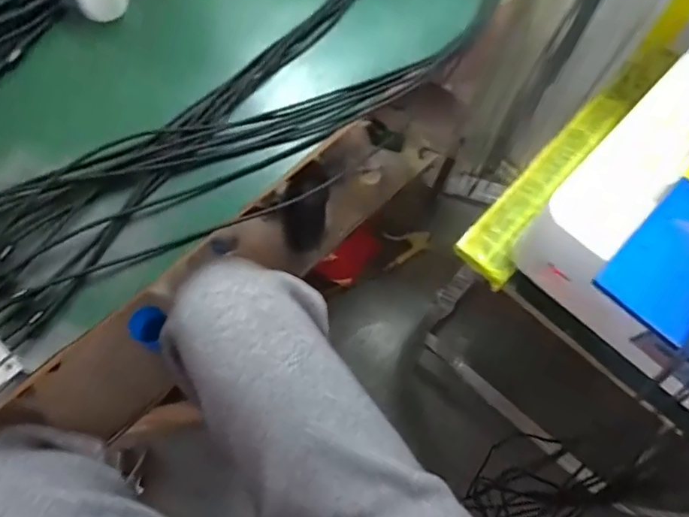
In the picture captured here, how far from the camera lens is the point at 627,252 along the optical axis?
505 mm

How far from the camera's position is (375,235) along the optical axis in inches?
50.54

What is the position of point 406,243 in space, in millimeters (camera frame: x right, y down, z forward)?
(152, -34, 1281)

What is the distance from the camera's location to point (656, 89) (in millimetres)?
620

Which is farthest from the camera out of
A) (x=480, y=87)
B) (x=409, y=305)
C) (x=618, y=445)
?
(x=409, y=305)

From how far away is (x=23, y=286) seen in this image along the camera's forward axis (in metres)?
0.424

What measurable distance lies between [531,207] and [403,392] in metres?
0.558

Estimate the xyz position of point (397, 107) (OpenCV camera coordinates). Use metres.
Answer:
(0.104, -0.296, 1.040)

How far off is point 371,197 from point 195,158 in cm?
52.7

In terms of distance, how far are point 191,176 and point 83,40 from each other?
0.220 metres

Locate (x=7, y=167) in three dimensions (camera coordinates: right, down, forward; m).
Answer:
(-0.326, -0.087, 0.481)

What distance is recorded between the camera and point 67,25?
54.9cm

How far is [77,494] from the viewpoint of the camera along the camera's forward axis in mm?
428

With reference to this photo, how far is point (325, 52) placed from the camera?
22.27 inches

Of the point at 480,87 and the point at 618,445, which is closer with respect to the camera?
the point at 618,445

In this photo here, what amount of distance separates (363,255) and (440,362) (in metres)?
0.351

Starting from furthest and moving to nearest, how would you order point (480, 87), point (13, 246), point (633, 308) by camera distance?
point (480, 87) > point (633, 308) > point (13, 246)

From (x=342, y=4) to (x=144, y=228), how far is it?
13.03 inches

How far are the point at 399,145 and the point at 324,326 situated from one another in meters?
0.576

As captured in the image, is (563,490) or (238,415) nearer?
(238,415)

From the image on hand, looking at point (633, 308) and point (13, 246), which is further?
point (633, 308)

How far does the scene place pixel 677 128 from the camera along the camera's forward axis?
0.583 meters

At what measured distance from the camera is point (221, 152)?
497 millimetres
